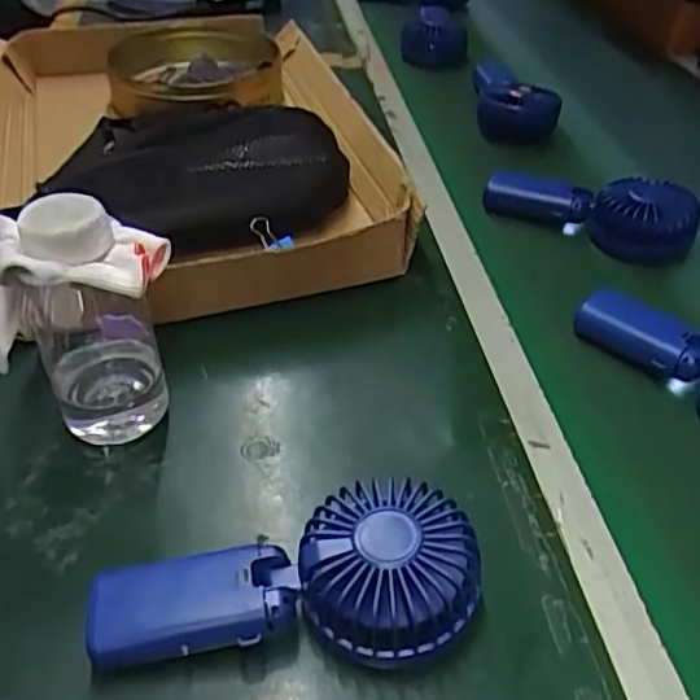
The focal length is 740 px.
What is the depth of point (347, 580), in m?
0.331
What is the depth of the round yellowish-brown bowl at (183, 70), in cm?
83.5
